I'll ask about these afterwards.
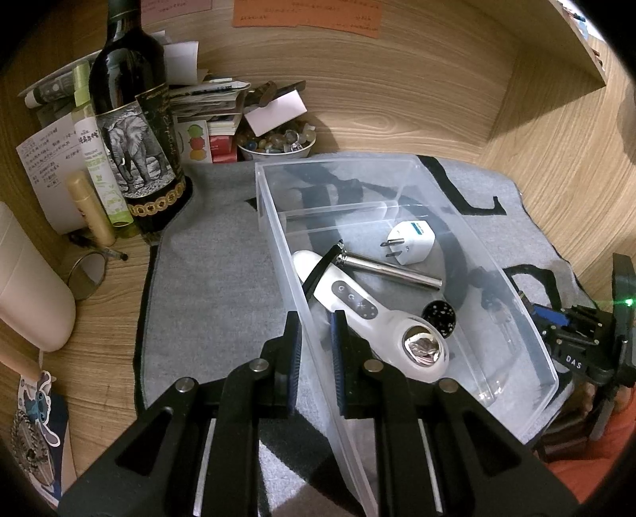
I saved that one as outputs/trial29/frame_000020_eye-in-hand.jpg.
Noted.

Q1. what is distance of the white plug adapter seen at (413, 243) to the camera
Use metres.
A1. 0.211

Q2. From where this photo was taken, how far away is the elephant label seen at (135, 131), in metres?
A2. 0.127

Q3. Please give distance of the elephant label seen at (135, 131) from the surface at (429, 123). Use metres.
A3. 0.452

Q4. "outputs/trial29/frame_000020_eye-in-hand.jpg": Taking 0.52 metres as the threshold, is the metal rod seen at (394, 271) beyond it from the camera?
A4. Nope.

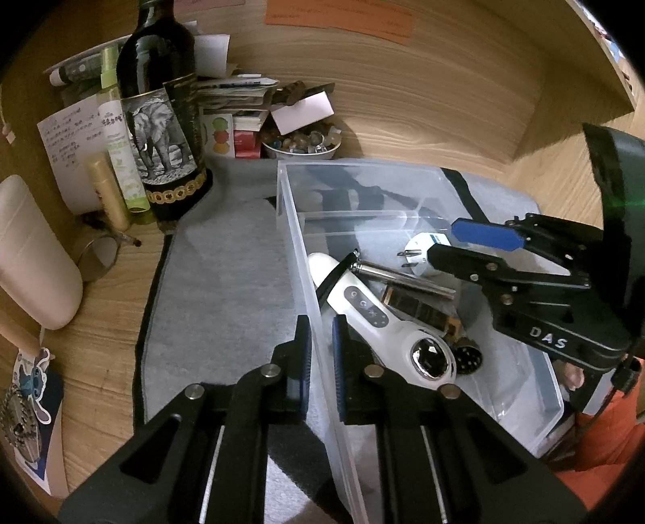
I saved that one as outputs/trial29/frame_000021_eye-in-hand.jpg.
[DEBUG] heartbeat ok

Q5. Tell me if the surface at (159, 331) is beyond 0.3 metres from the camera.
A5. Nope.

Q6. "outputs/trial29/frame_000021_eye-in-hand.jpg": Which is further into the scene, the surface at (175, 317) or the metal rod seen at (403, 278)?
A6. metal rod seen at (403, 278)

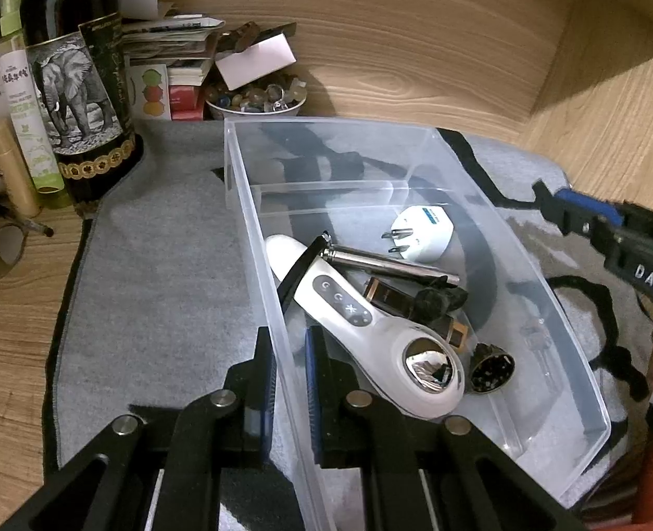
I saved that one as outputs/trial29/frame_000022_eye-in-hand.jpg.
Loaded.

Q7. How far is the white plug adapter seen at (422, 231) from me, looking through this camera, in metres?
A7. 0.217

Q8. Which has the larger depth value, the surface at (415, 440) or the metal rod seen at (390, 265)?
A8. metal rod seen at (390, 265)

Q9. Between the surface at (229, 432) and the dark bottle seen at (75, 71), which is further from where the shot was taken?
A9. dark bottle seen at (75, 71)

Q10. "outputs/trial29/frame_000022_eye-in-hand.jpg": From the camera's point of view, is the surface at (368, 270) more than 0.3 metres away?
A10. Nope.

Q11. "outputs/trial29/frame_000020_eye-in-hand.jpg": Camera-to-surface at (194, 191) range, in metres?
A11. 0.220

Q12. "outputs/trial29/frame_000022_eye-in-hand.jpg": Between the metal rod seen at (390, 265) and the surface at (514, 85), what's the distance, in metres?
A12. 0.423

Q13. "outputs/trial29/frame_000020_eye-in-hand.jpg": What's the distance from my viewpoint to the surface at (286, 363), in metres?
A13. 0.079

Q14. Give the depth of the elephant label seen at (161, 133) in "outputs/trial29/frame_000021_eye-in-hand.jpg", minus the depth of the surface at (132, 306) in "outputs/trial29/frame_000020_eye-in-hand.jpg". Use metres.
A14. -0.037

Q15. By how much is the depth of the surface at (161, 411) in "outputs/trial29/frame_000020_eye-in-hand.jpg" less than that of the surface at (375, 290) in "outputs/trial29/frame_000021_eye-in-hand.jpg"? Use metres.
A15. 0.155

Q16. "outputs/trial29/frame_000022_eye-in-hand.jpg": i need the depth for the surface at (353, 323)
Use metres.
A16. 0.171

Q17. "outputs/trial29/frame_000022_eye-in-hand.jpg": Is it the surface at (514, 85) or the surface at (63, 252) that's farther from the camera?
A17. surface at (514, 85)

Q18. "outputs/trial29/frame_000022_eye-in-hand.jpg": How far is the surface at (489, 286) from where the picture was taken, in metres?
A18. 0.197

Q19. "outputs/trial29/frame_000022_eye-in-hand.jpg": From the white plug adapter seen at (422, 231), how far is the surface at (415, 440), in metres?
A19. 0.168

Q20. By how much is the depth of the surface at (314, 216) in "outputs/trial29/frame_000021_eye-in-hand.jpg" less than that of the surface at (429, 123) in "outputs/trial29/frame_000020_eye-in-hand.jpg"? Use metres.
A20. 0.133

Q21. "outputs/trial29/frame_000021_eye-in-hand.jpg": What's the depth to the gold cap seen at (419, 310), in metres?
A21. 0.192

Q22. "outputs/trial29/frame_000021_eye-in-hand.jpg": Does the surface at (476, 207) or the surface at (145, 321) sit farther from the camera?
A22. surface at (476, 207)

